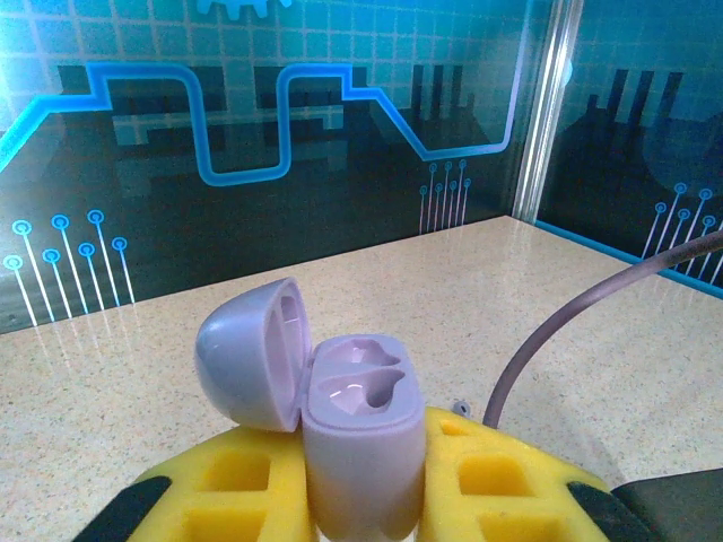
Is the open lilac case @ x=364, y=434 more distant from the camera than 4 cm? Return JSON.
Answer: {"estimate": true}
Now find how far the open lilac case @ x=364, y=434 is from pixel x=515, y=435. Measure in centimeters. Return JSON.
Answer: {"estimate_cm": 39.3}
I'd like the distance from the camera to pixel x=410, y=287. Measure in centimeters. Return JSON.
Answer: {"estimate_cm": 65.0}
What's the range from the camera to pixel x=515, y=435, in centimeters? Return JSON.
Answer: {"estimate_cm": 40.4}
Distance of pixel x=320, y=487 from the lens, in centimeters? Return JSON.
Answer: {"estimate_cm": 6.6}
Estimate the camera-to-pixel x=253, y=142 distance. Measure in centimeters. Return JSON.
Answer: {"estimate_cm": 60.3}
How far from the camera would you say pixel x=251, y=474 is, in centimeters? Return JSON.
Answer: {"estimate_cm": 6.9}
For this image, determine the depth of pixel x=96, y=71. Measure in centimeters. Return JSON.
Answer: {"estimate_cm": 47.7}
